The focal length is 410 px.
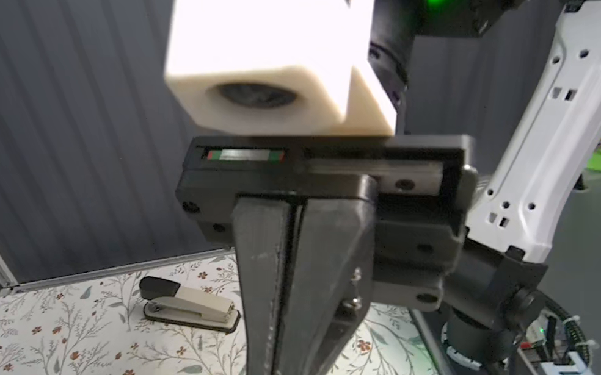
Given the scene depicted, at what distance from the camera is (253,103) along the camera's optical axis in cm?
9.1

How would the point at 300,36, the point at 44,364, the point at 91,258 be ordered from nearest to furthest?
the point at 300,36, the point at 44,364, the point at 91,258

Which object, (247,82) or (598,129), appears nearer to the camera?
(247,82)

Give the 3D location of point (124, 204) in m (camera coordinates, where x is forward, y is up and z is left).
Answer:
(0.695, -0.026, 0.317)

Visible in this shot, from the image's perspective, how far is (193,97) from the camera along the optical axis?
0.290ft

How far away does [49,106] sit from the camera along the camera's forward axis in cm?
59.1

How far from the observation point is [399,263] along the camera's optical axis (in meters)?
0.172

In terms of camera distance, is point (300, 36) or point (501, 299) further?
point (501, 299)

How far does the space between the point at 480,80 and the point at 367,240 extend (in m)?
0.651

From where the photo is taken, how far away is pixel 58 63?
0.567 meters

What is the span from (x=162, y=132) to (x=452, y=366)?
1.630 ft

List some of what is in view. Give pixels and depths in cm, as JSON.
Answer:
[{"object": "white-and-black stapler", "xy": [188, 308], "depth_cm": 55.9}]

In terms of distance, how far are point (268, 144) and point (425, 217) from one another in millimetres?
60

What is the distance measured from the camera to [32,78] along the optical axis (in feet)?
1.863

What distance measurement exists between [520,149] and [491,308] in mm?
133

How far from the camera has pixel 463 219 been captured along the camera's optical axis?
15.8cm

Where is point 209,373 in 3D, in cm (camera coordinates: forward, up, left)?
(50.2, -22.6, 11.7)

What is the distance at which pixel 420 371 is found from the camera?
49.8 centimetres
